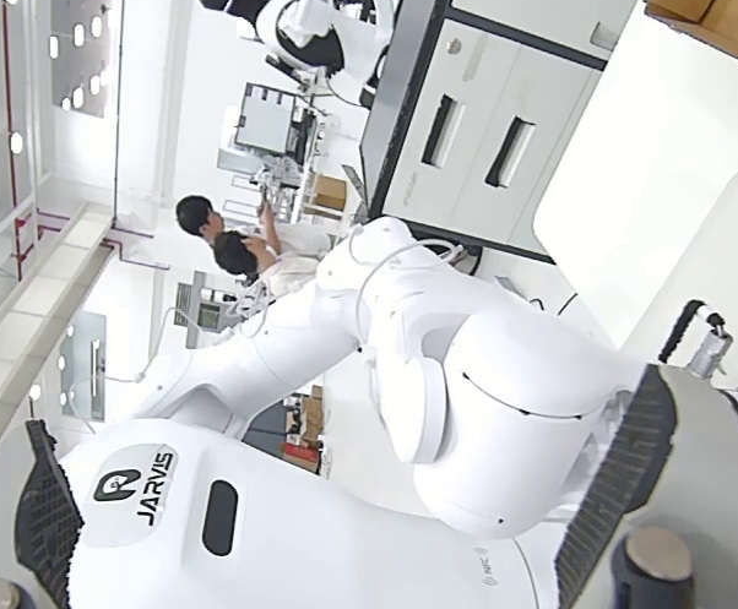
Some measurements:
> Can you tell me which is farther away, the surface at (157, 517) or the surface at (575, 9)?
The surface at (575, 9) is further away.
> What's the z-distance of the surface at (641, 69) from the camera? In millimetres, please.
That's 719 mm.
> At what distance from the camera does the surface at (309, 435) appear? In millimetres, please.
It's roughly 4117 mm from the lens.
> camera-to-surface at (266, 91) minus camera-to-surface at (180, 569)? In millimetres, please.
The gap is 3889 mm.
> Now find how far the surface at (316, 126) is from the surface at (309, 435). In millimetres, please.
Approximately 2056 mm.
